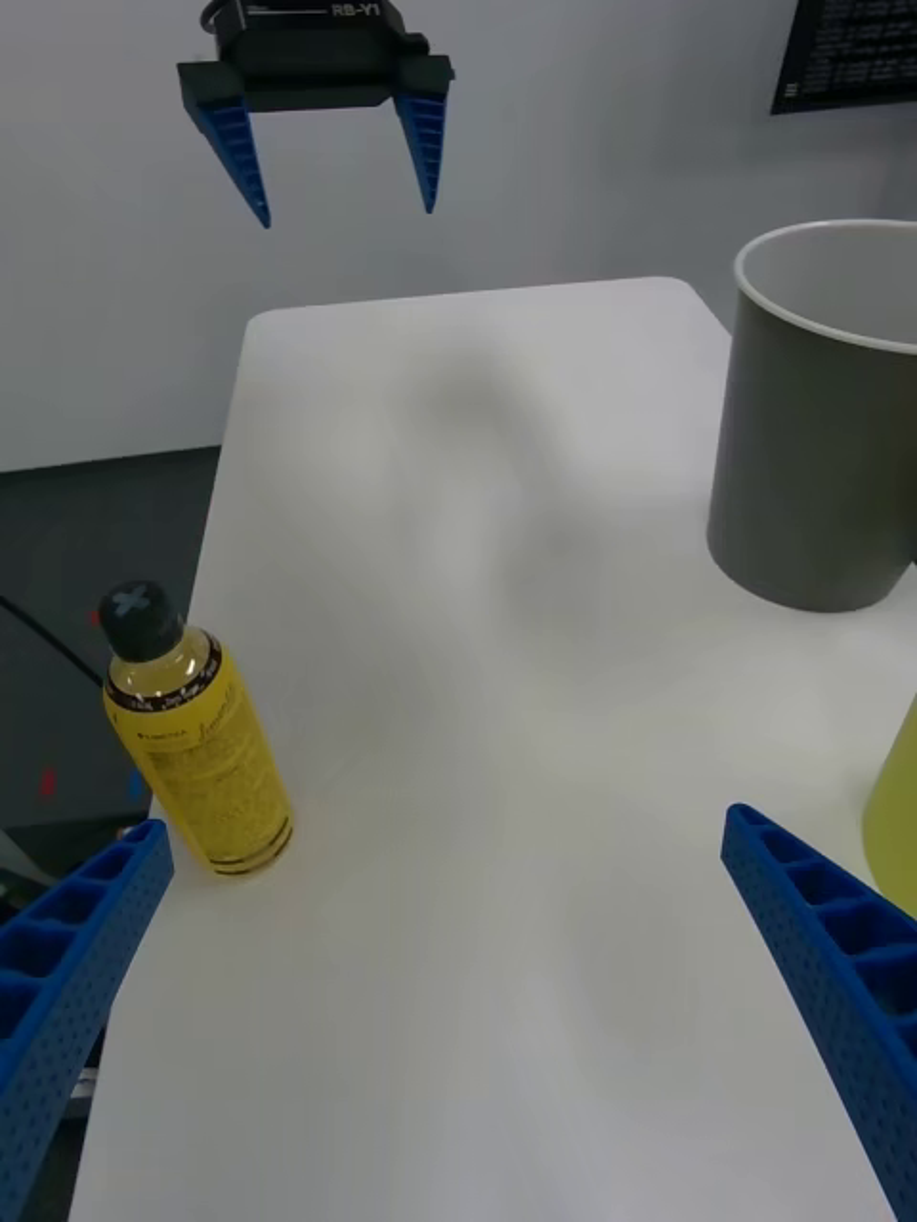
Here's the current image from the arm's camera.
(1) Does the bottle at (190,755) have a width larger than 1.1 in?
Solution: yep
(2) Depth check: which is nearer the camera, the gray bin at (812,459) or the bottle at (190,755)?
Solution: the bottle
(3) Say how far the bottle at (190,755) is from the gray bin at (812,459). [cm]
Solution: 41.8 cm
